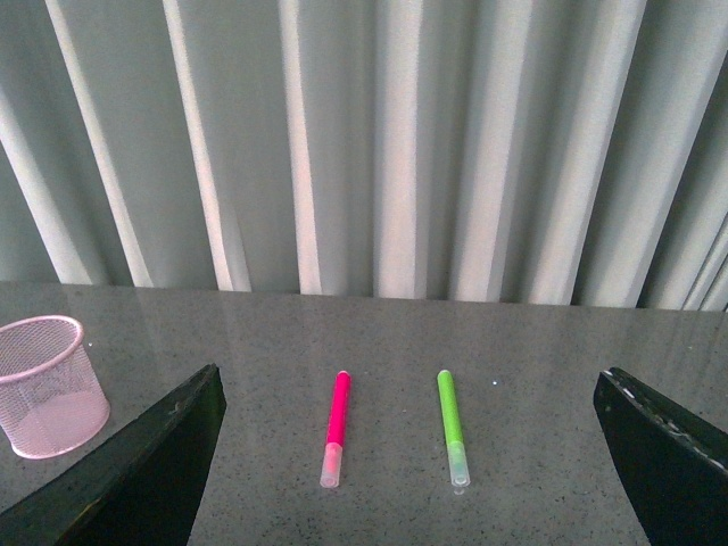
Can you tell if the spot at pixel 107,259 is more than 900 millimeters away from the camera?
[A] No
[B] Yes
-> [A]
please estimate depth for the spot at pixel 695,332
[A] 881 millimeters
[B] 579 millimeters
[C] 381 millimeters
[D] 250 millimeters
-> [B]
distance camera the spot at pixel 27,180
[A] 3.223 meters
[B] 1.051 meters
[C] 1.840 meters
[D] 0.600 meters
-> [D]
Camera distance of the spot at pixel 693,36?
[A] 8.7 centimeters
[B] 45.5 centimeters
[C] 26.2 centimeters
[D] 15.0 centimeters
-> [B]
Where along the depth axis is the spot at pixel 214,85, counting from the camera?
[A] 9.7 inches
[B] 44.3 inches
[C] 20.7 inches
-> [C]
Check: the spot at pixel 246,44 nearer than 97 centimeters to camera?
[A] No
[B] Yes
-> [B]
